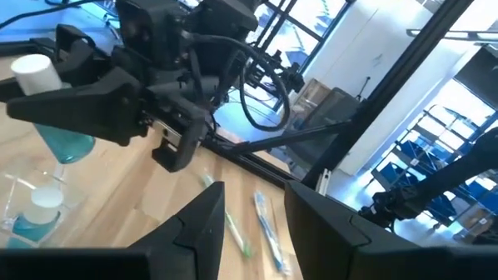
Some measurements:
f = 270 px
If the arm swaps the places of the white cap near (x=32, y=67) and the toothbrush near (x=243, y=246), which way does the toothbrush near (x=243, y=246) travel in the image, left or right?
left

Which side of the white cap near (x=32, y=67), left or right as the camera sees it, would you poke so that it slides closer to the toothbrush near (x=243, y=246)?
left

